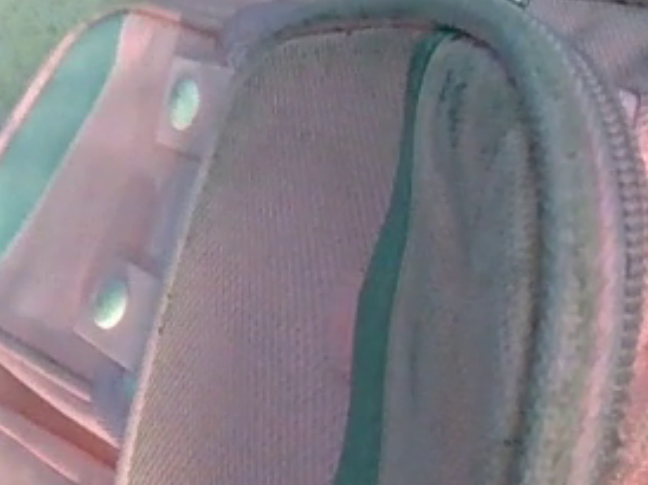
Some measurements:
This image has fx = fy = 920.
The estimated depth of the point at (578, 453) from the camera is 7.1 centimeters.
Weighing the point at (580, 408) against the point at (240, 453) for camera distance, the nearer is the point at (580, 408).
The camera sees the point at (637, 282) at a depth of 7.8 centimeters.
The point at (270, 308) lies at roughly 14.5 centimeters from the camera.
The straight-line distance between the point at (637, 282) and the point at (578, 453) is 1.6 centimeters.
